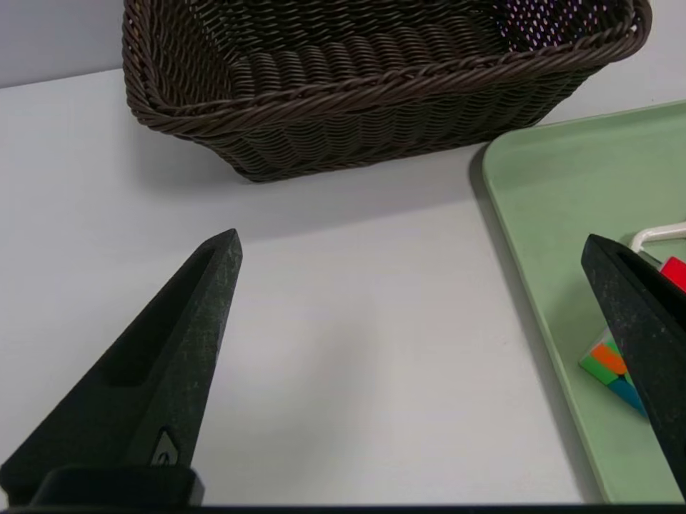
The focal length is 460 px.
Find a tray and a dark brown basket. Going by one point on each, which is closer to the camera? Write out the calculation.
Tray: pixel (608, 175), depth: about 32.4 cm
Dark brown basket: pixel (313, 86), depth: about 24.2 cm
Depths: 24.2 < 32.4
Closer to the camera: dark brown basket
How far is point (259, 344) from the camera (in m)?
0.28
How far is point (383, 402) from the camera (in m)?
0.26
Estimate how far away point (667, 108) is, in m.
0.34
